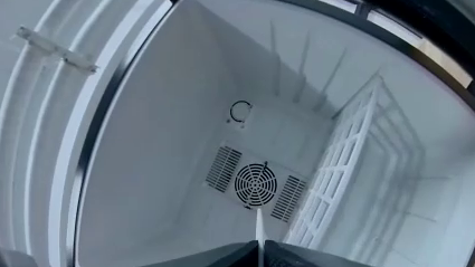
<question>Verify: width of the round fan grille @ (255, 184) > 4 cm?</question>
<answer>Yes.</answer>
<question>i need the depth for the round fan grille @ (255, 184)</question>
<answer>32.1 cm.</answer>
